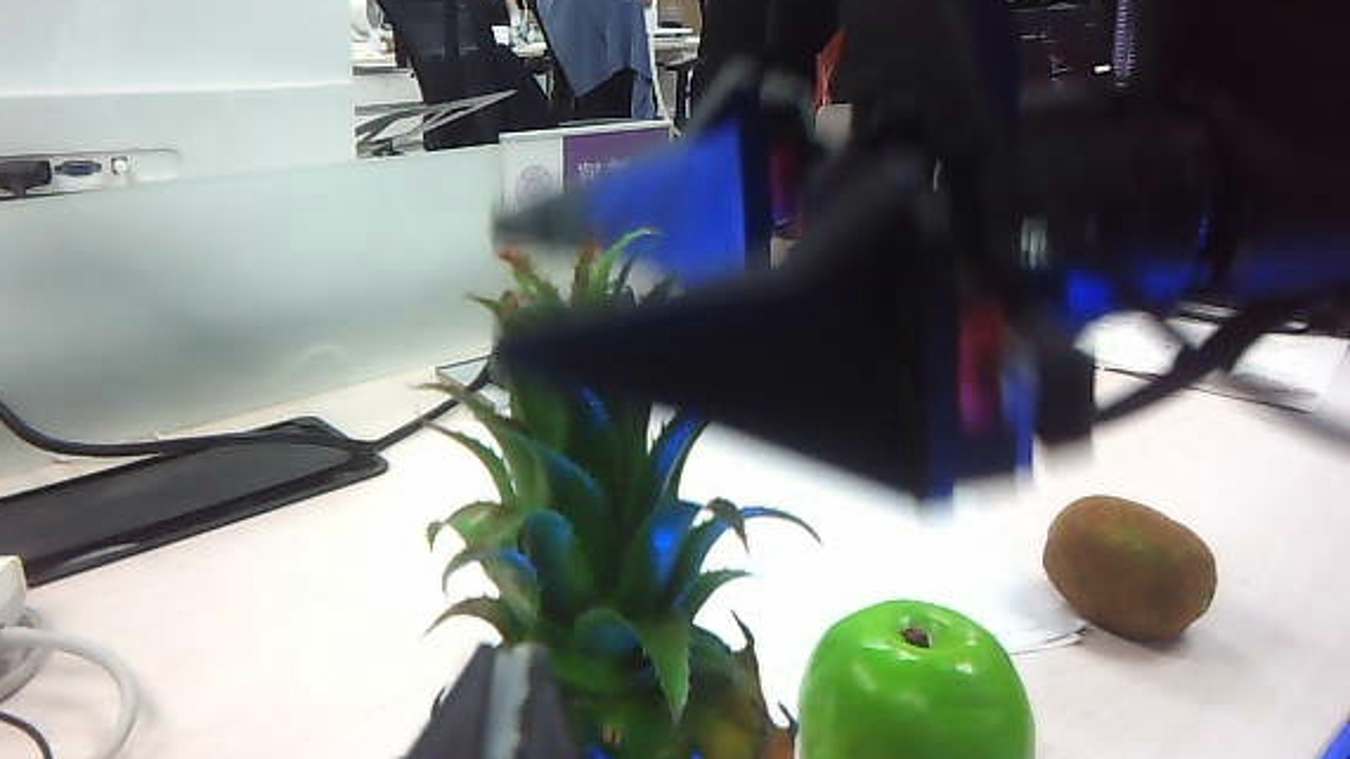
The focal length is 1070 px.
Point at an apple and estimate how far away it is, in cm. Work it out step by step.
Position in the image: (911, 703)
Endpoints: (800, 698), (1029, 698)
Size in pixels = 1029 − 800 = 229 px
Physical size ≈ 7.4 cm
Depth = focal length × physical size / size in pixels = 1070 × 7.4 / 229 = 34.6 cm
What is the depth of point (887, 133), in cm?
24.1
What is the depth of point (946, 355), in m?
0.182
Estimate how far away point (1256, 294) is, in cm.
23.2
